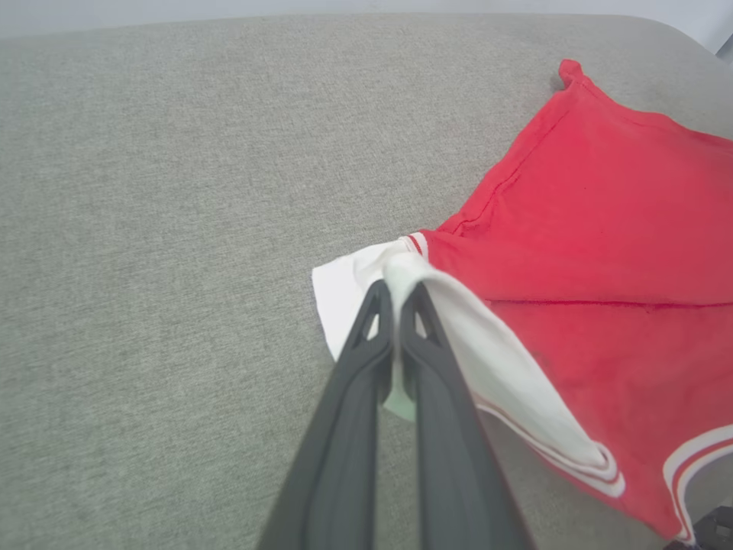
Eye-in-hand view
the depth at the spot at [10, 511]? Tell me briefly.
Its depth is about 15.9 centimetres.
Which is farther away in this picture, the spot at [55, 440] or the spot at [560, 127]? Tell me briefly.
The spot at [560, 127] lies farther out.
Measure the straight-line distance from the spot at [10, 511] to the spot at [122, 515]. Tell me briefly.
Just about 4.4 centimetres.
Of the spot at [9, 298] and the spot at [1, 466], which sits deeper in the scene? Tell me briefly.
The spot at [9, 298] is further.
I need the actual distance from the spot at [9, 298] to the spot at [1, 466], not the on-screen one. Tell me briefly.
Close to 8.0 centimetres.
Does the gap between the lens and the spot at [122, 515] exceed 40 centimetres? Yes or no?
no
